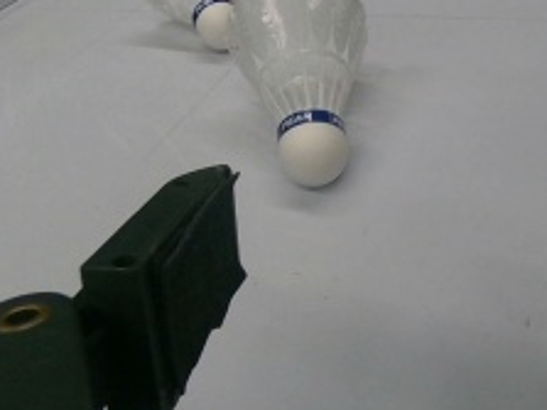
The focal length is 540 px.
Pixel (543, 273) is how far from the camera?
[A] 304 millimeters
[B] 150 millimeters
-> [B] 150 millimeters
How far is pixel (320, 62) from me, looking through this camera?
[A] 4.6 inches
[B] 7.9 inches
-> [B] 7.9 inches
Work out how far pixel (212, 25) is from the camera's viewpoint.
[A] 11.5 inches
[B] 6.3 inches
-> [A] 11.5 inches
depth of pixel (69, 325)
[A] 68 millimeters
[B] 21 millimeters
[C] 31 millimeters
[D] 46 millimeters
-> [A] 68 millimeters
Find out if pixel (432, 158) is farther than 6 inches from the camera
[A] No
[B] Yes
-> [B] Yes
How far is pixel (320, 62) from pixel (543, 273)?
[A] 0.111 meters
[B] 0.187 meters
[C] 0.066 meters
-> [A] 0.111 meters
